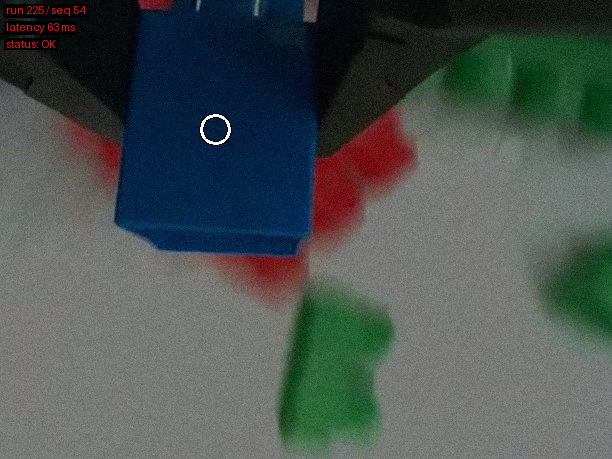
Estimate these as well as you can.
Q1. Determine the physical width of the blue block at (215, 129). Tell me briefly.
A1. Maybe 31 millimetres.

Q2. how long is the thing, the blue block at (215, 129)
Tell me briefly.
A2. Best guess, 46 millimetres.

